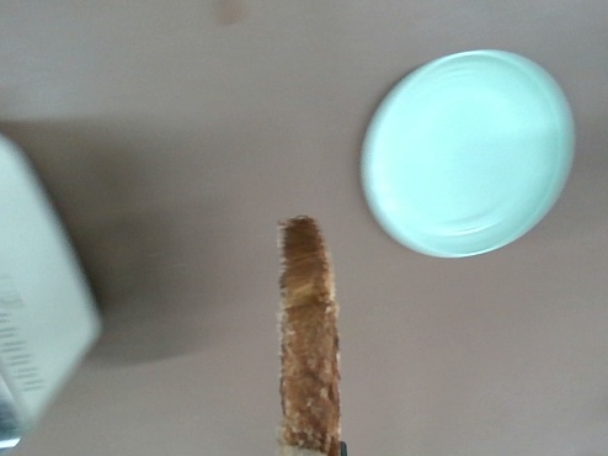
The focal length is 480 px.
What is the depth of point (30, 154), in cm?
45.5
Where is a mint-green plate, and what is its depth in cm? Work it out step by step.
Pixel: (467, 154)
Opposite edges: (467, 52), (467, 255)
Apparent span = 255 - 52 = 203 px
Physical span ~ 19.8 cm
Distance from the camera = focal length * physical span / apparent span = 480 * 19.8 / 203 = 46.8 cm
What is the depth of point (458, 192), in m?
0.496
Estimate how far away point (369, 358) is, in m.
0.591
